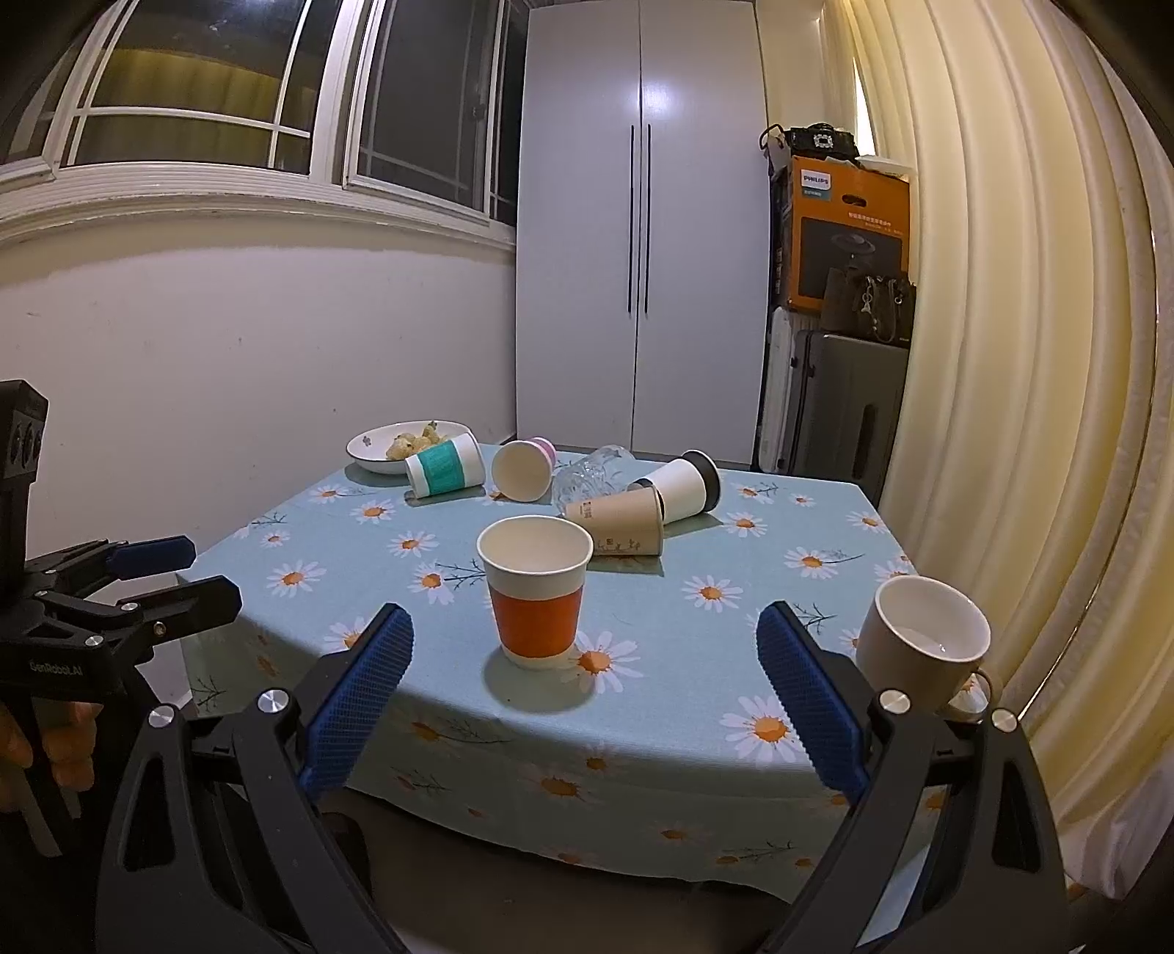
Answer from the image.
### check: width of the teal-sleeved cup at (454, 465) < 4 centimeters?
no

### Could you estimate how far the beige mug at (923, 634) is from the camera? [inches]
10.5 inches

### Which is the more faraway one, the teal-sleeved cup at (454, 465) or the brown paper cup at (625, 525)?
the teal-sleeved cup

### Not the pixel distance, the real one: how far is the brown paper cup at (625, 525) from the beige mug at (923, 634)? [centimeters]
28.5 centimeters

